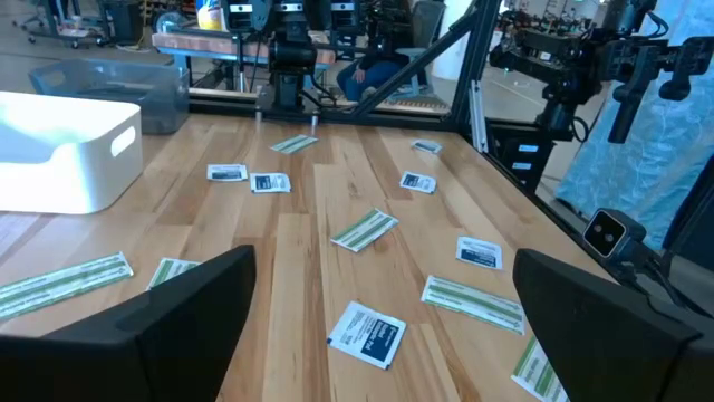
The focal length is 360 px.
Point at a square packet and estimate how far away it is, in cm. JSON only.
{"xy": [370, 333], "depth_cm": 28.5}
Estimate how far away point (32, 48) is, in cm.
366.9
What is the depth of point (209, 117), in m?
0.671
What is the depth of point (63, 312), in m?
0.265
